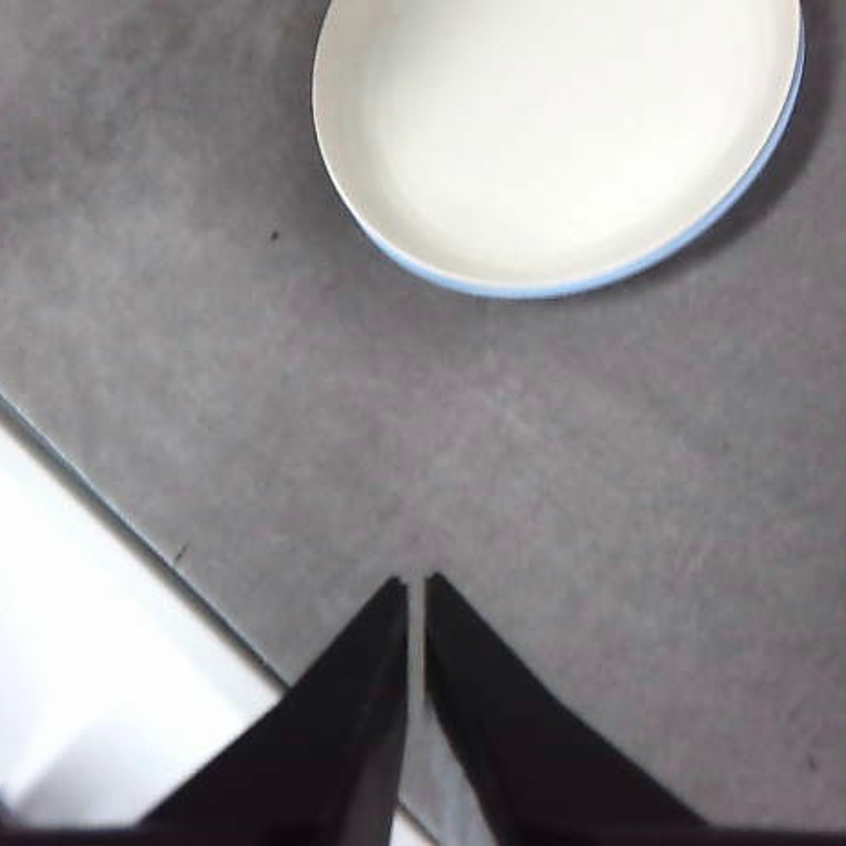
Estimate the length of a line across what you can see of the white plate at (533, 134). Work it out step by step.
True size ≈ 19.6 cm
Edge pixels: (318, 134), (781, 134)
Size in the image = 781 - 318 = 463 px
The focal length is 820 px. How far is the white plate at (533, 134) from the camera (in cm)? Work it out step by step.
Distance = focal length × true size / size in the image = 820 × 19.6 / 463 = 34.7 cm
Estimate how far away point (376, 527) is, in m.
0.349
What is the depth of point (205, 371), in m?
0.400
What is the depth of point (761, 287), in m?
0.318
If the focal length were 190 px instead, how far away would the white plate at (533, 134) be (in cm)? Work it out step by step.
Distance = focal length × true size / size in the image = 190 × 19.6 / 463 = 8.0 cm
